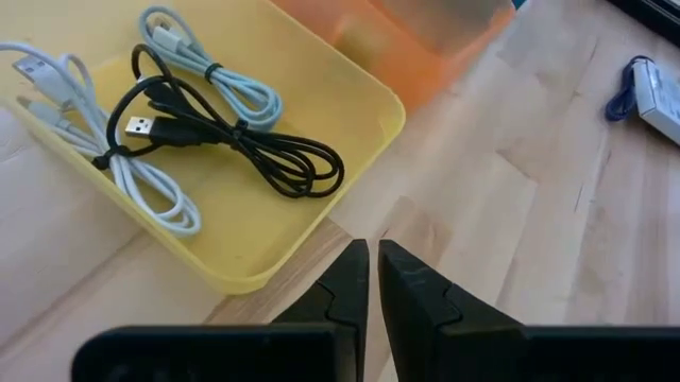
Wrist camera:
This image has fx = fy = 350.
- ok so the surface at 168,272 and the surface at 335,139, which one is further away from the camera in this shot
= surface at 335,139
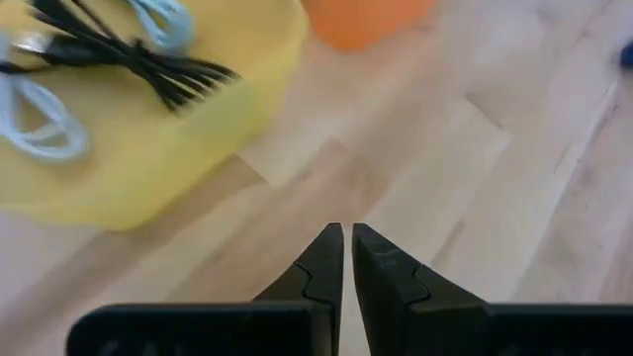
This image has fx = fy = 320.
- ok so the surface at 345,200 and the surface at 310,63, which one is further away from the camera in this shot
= surface at 310,63
